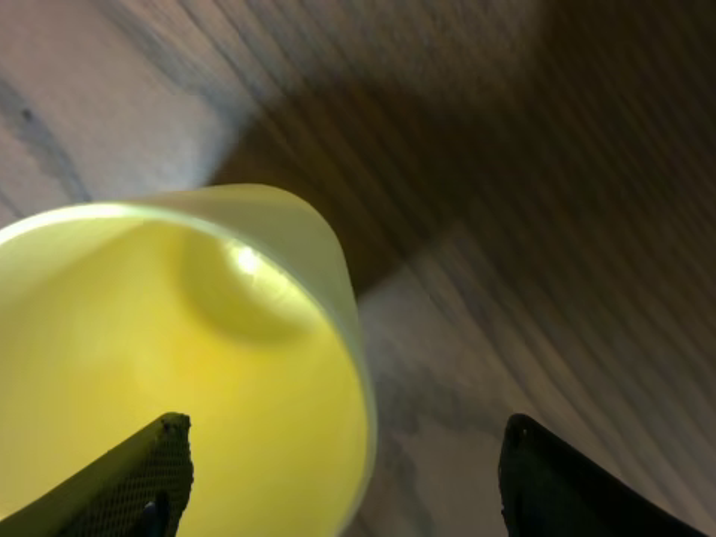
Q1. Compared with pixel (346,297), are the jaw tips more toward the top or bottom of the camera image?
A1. bottom

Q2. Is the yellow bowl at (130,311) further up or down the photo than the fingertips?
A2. up

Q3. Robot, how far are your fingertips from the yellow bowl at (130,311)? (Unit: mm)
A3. approximately 75 mm

